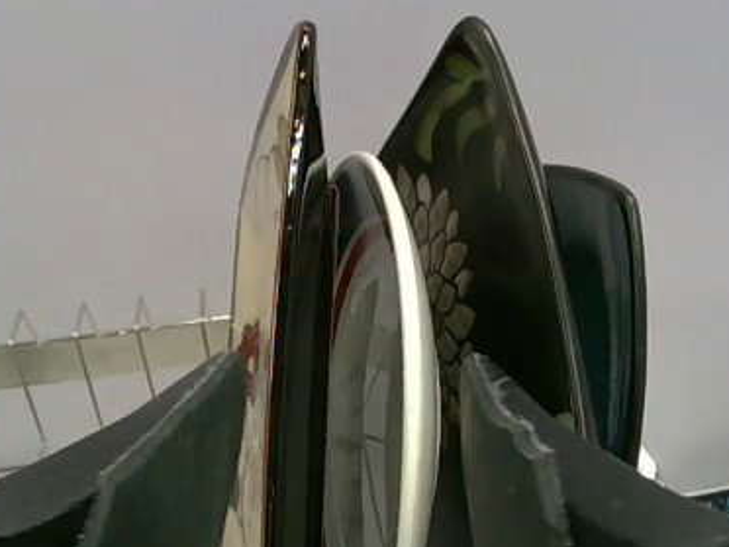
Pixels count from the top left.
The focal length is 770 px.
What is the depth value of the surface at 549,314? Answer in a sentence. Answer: The surface at 549,314 sits about 0.200 m away.
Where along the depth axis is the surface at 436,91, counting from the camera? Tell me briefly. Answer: Looks like 0.272 m.
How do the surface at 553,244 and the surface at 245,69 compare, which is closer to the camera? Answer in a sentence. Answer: The surface at 553,244 is closer to the camera.
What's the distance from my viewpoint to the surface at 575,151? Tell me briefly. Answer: About 0.515 m.
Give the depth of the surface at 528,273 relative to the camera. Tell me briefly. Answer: Depth: 0.211 m.
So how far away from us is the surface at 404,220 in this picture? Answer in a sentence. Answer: That's 0.218 m.
